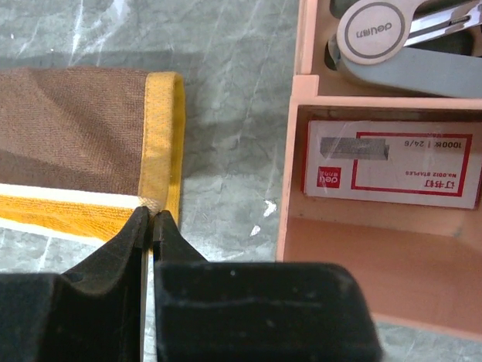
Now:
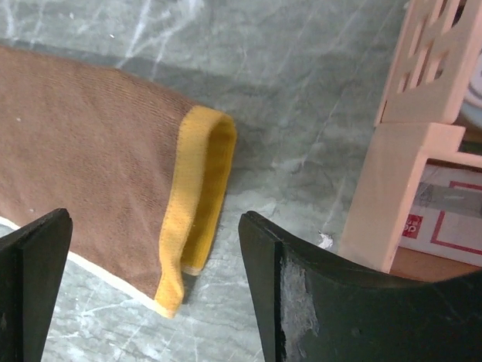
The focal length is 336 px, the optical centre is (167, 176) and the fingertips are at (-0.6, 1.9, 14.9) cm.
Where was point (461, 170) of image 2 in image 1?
[363, 121]
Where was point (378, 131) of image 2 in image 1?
[291, 96]
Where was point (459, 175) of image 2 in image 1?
[362, 126]
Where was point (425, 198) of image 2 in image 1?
[340, 151]
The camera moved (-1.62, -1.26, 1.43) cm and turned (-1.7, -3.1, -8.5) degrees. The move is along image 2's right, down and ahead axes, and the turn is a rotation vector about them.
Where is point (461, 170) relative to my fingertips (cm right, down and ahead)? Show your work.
In image 1: (363, 121)
Lens distortion: small
Corrected for the turn = (363, 121) rotated by (1.7, 3.1, 8.5) degrees = (396, 141)
Parallax in x = 396 − 461 = -65 px
Pixels from centre = 396 − 167 = 229 px
Depth = (focal length × move right − pixels from centre × move ahead) ÷ parallax = (336 × (-1.62) − 229 × 1.43) ÷ (-65) = (-544.32 − 327.47) ÷ (-65) = -871.79 ÷ (-65) = 13.4 cm
Right of the camera ≈ 11.9 cm
Down from the camera ≈ -0.2 cm
Offset = (right, down, depth) − fingertips = (11.9, -0.2, 13.4) − (-0.6, 1.9, 14.9) = (12.5, -2.1, -1.5) cm
Is that point where the fingertips would close? no
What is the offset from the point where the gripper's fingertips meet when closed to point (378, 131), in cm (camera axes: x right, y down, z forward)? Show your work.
In image 1: (291, 96)
Lens distortion: small
Corrected for the turn = (291, 96) rotated by (1.7, 3.1, 8.5) degrees = (325, 105)
Parallax in x = 325 − 378 = -53 px
Pixels from centre = 325 − 167 = 158 px
Depth = (focal length × move right − pixels from centre × move ahead) ÷ parallax = (336 × (-1.62) − 158 × 1.43) ÷ (-53) = (-544.32 − 225.94) ÷ (-53) = -770.26 ÷ (-53) = 14.5 cm
Right of the camera = (x − centre x) × depth ÷ focal length = (378 − 167) × 14.5 ÷ 336 = 9.1 cm
Down from the camera = (y − centre y) × depth ÷ focal length = (131 − 176) × 14.5 ÷ 336 = -1.9 cm
Offset = (right, down, depth) − fingertips = (9.1, -1.9, 14.5) − (-0.6, 1.9, 14.9) = (9.7, -3.8, -0.4) cm
Is that point where the fingertips would close? no
